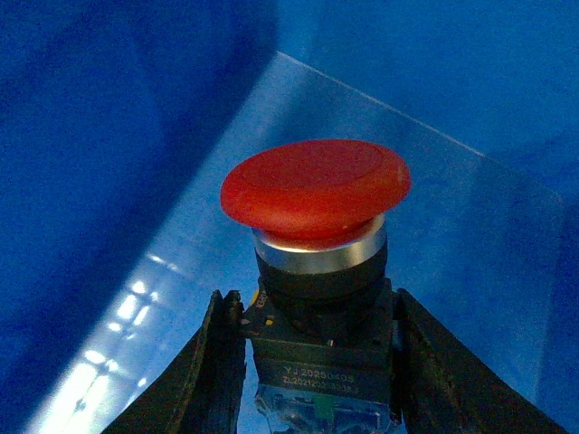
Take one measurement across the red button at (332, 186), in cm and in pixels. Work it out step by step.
Physical size ≈ 3.9 cm
Opposite edges: (222, 205), (408, 174)
Size in the image = √((408 − 222)² + (205 − 174)²) = 189 px
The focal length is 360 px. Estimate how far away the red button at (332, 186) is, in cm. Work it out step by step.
Depth = focal length × physical size / size in the image = 360 × 3.9 / 189 = 7.4 cm
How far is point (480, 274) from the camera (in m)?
0.269
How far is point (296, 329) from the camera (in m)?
0.082
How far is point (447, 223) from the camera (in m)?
0.281
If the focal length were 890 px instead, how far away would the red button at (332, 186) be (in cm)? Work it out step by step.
Depth = focal length × physical size / size in the image = 890 × 3.9 / 189 = 18.4 cm
